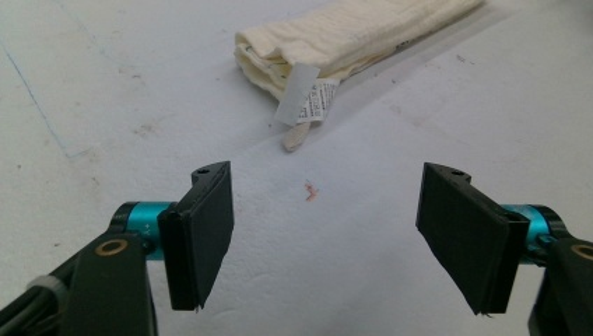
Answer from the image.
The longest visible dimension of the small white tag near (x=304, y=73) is 29 millimeters.
